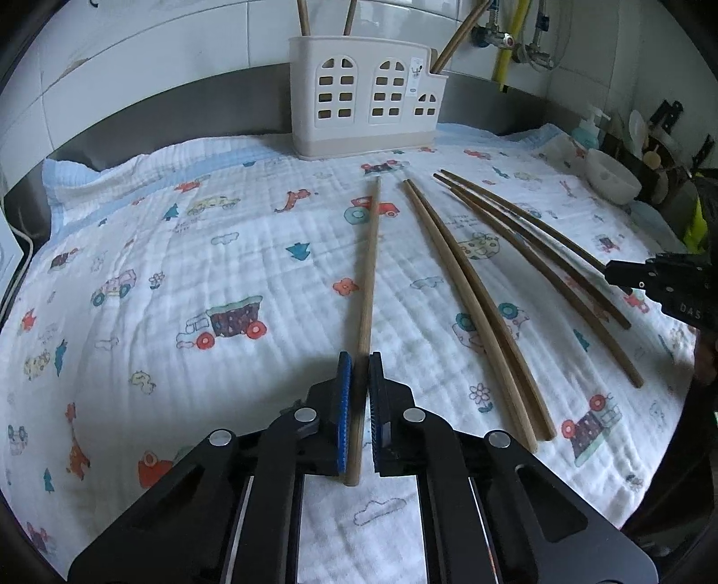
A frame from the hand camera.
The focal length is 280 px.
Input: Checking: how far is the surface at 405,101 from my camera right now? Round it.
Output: 27 cm
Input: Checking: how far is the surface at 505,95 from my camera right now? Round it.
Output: 39 cm
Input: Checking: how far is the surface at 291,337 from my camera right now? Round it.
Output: 14 cm
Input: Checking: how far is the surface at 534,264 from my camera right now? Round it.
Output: 18 cm
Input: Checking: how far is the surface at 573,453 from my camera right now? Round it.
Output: 9 cm
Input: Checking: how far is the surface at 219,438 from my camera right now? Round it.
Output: 6 cm
